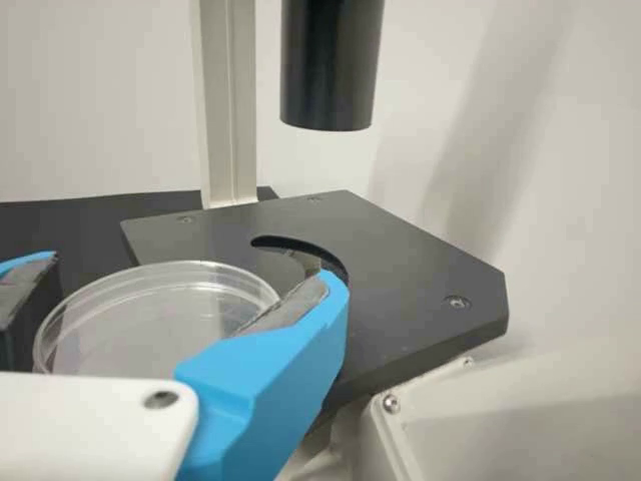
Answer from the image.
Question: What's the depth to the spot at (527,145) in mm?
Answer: The distance from the camera to the spot at (527,145) is 320 millimeters.

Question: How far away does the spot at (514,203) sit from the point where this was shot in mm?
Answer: The spot at (514,203) appears at a camera distance of 339 millimeters.

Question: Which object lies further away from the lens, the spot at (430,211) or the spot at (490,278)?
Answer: Of the spot at (430,211) and the spot at (490,278), the one with the larger depth is the spot at (430,211).

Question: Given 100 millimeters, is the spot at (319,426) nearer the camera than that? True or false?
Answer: False.

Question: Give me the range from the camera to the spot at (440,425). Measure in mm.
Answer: The spot at (440,425) is at a depth of 157 millimeters.

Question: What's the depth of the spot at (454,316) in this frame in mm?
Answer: The spot at (454,316) lies at roughly 217 millimeters from the camera.

